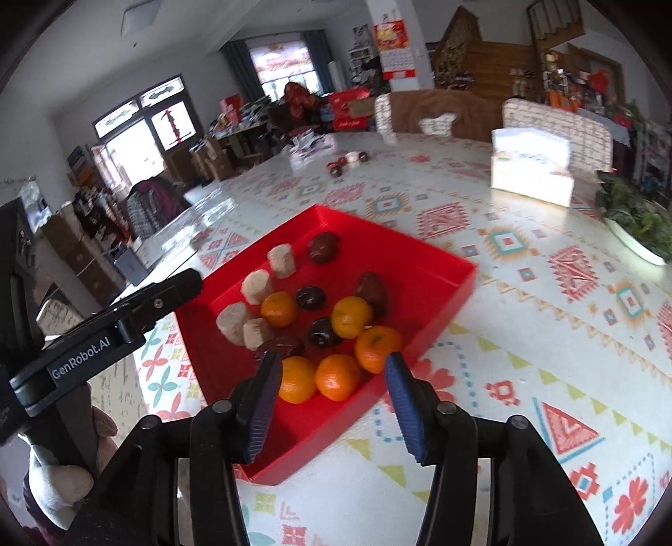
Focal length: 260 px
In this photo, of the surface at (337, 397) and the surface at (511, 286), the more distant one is the surface at (511, 286).
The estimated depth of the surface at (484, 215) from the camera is 29cm.
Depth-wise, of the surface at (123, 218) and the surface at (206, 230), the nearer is the surface at (206, 230).
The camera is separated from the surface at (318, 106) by 300cm.
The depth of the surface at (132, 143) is 308cm.
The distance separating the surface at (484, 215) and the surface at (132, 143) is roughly 543cm.
